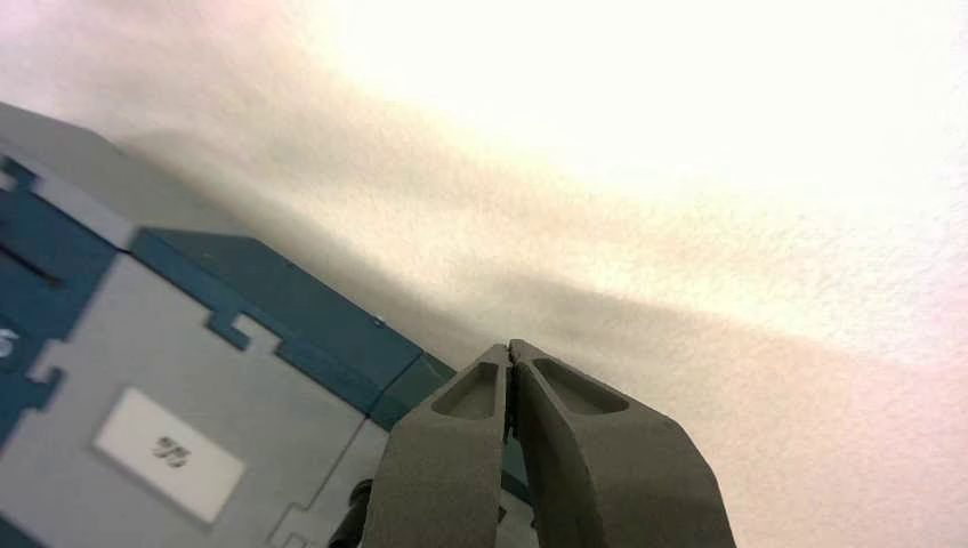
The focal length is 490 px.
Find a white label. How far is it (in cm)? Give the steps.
Position in the image: (146, 438)
Opposite edges: (109, 414), (228, 495)
Apparent size = √((228 - 109)² + (495 - 414)²) = 144 px
Physical size ≈ 5.0 cm
Depth = focal length × physical size / apparent size = 490 × 5.0 / 144 = 17.0 cm
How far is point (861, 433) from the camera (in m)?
0.23
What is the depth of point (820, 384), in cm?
23.3
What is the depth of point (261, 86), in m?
0.26
